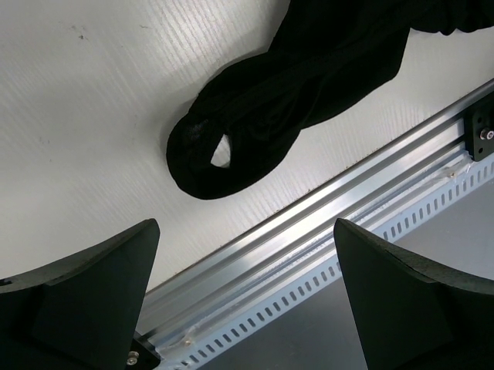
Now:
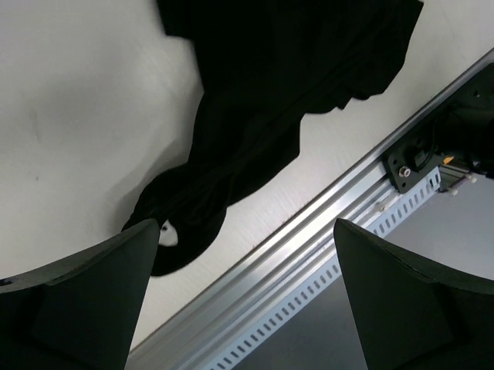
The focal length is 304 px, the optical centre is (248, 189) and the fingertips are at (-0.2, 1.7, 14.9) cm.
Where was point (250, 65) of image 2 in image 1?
out of view
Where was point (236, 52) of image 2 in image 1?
out of view
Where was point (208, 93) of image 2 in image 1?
out of view
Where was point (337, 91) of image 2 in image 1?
[456, 2]
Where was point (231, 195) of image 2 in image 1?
[313, 108]
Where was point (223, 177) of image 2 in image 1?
[314, 77]
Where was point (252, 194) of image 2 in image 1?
[328, 120]
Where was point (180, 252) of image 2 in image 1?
[231, 175]
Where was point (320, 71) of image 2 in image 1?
out of view
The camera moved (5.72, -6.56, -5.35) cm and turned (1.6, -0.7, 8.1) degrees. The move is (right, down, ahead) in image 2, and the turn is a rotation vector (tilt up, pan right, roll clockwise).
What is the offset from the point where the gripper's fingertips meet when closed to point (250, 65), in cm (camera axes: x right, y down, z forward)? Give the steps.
Match in image 1: out of view, so can't triangulate
Depth by eye ≈ 23.2 cm
Right of the camera = (x - centre x) × depth / focal length = (250 - 248) × 23.2 / 304 = 0.2 cm
Down from the camera = (y - centre y) × depth / focal length = (65 - 189) × 23.2 / 304 = -9.5 cm
Offset = (right, down, depth) - fingertips = (0.2, -9.5, 23.2) - (-0.2, 1.7, 14.9) = (0.4, -11.2, 8.3) cm
Is that point where the fingertips would close? no
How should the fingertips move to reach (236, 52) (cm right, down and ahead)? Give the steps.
Match in image 1: out of view, so can't triangulate
Depth by eye ≈ 23.2 cm
Right of the camera = (x - centre x) × depth / focal length = (236 - 248) × 23.2 / 304 = -0.9 cm
Down from the camera = (y - centre y) × depth / focal length = (52 - 189) × 23.2 / 304 = -10.5 cm
Offset = (right, down, depth) - fingertips = (-0.9, -10.5, 23.2) - (-0.2, 1.7, 14.9) = (-0.7, -12.2, 8.3) cm
Is that point where the fingertips would close? no
